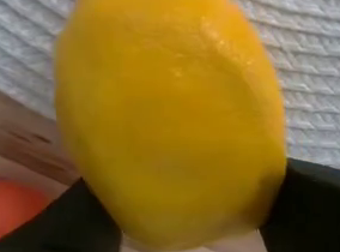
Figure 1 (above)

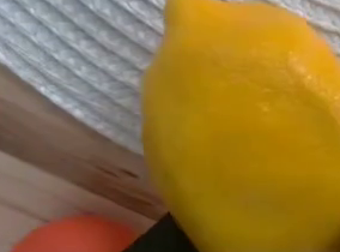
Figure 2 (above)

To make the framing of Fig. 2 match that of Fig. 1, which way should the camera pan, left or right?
right
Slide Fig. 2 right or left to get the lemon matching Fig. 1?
left
